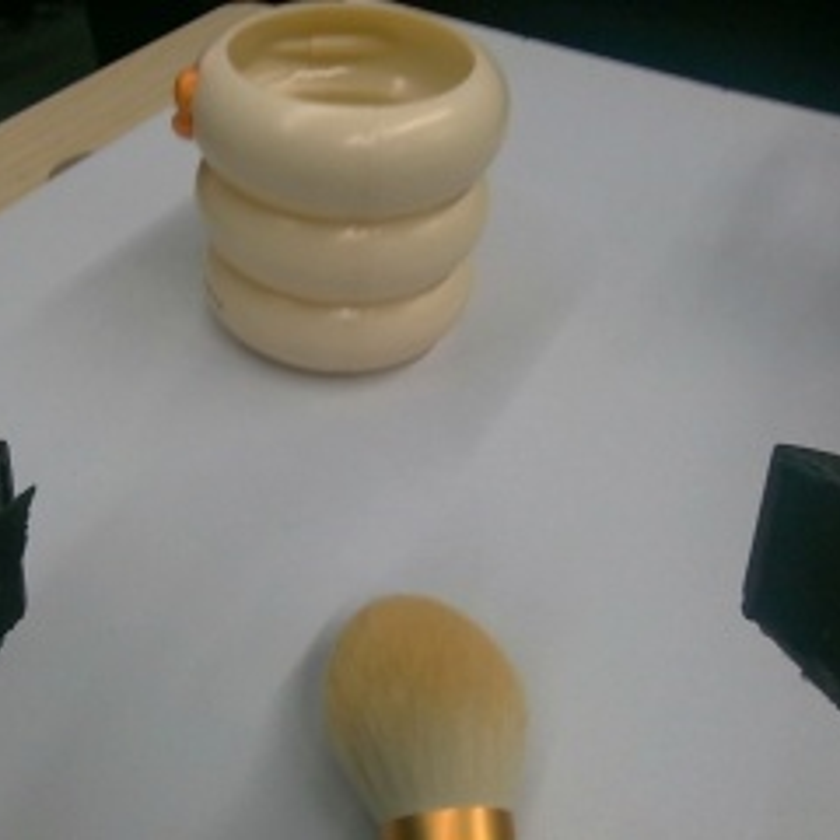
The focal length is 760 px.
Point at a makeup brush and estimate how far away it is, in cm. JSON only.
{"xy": [425, 698], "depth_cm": 17.1}
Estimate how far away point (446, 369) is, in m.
0.284
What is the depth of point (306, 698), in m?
0.202
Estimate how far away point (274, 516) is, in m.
0.240
